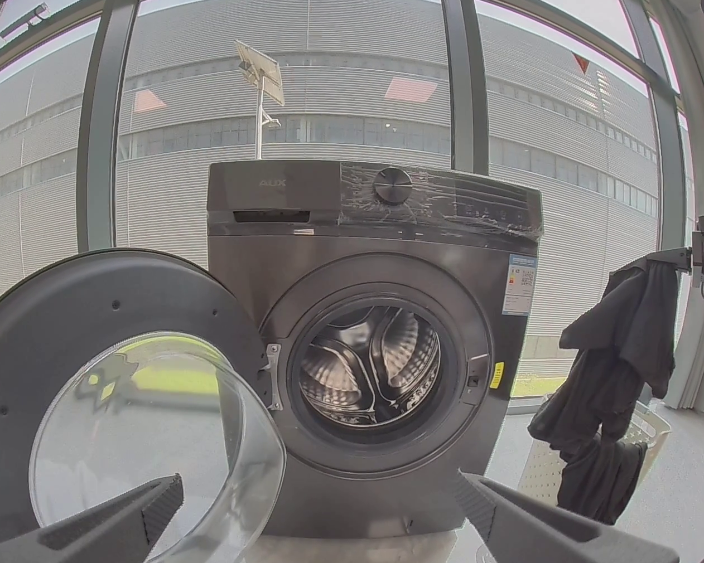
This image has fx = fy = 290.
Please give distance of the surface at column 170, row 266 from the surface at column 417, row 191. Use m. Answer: 0.373 m.
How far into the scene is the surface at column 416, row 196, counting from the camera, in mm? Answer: 463 mm.
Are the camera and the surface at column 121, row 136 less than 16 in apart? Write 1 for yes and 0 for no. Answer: 0
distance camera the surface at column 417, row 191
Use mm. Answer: 464 mm.
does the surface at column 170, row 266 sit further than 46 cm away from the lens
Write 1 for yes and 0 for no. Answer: 0
